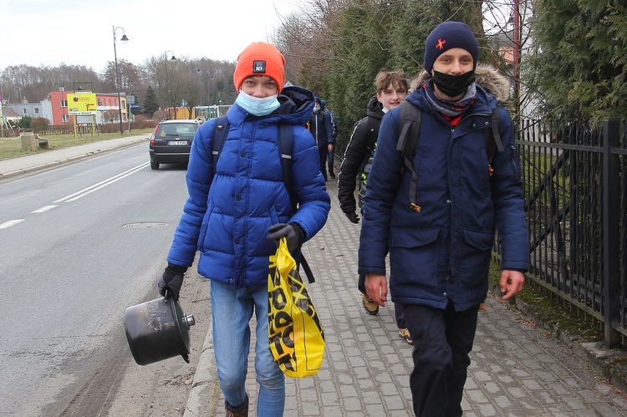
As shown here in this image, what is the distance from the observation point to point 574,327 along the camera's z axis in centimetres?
442

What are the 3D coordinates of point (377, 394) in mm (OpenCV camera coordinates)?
(378, 1097, 3746)

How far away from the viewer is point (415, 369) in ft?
8.90

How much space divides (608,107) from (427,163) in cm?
235

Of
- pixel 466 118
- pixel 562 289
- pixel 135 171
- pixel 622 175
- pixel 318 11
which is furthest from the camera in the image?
pixel 135 171

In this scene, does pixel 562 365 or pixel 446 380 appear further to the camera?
pixel 562 365

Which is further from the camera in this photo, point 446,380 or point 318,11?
point 318,11

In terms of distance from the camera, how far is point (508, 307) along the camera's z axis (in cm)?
544

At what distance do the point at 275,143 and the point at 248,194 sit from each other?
272 millimetres

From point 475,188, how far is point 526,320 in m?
2.71

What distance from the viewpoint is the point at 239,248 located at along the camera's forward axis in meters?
2.90

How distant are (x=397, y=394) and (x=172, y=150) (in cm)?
1886

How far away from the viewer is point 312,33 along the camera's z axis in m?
18.1

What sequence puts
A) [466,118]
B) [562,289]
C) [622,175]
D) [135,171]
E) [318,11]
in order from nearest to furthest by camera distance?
[466,118] < [622,175] < [562,289] < [318,11] < [135,171]

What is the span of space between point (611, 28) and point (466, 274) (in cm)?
225

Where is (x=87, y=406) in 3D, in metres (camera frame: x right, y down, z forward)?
(-1.45, 1.27, 4.05)

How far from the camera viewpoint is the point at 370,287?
2781 mm

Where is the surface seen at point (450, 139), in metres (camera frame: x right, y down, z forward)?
(0.57, -0.29, 2.66)

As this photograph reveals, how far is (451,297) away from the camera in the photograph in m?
2.68

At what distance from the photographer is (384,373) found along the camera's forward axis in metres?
4.05

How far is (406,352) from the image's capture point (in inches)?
175

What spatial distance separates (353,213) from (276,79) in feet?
7.33

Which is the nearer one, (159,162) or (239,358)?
(239,358)
